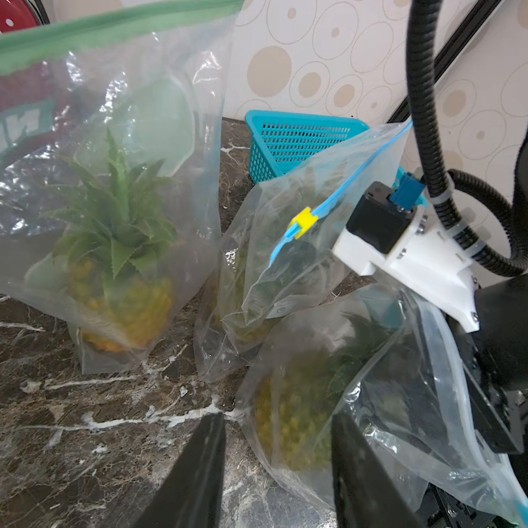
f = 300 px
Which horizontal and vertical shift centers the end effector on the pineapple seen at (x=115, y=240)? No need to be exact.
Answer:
left: 11 centimetres / up: 1 centimetre
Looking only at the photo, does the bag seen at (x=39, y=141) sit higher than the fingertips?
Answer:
yes
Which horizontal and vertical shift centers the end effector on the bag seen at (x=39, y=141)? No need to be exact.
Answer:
left: 11 centimetres / up: 7 centimetres
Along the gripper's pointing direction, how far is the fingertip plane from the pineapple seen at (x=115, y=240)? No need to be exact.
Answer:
13 centimetres
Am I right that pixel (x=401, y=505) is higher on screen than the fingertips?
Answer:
no
